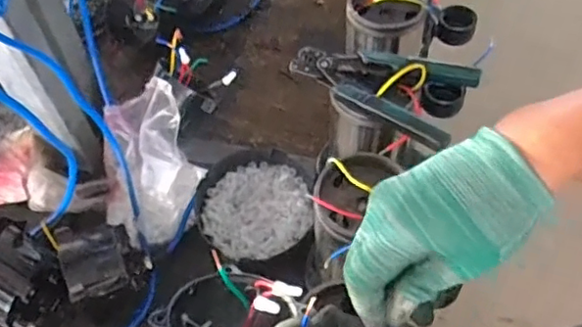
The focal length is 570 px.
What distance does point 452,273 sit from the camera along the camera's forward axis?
350 millimetres

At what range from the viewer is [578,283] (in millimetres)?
1547

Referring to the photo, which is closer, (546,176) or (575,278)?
(546,176)

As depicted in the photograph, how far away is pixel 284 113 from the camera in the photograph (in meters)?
0.80

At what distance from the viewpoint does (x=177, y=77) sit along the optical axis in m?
0.73

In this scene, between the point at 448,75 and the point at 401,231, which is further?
the point at 448,75

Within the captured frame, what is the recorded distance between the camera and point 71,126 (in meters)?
0.66

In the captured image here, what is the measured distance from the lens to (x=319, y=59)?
0.59m

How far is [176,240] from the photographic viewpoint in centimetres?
66.8

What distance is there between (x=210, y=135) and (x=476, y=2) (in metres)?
1.56

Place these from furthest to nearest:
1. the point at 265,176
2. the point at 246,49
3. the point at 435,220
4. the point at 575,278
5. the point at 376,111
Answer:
the point at 575,278 → the point at 246,49 → the point at 265,176 → the point at 376,111 → the point at 435,220

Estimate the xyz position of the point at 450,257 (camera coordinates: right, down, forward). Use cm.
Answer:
(9.3, 5.5, 33.5)

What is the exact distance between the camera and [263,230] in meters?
0.68

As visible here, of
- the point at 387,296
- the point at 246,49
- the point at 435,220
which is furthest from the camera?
the point at 246,49

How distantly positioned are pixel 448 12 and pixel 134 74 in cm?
49.2

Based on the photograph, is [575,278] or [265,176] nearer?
[265,176]

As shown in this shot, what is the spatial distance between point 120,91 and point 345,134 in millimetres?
404

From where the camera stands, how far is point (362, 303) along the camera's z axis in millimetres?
356

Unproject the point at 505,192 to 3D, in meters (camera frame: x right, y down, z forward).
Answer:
(0.122, 0.017, 0.327)

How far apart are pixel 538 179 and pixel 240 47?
2.059ft

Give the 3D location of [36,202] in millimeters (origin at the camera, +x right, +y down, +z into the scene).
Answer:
(-294, 45, 661)

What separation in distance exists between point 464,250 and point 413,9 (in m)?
0.41

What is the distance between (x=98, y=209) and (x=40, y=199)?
0.07 m
